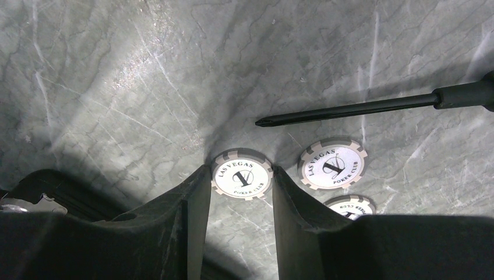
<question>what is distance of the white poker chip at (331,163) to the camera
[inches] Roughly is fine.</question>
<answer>6</answer>
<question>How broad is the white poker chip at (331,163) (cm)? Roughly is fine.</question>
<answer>4</answer>
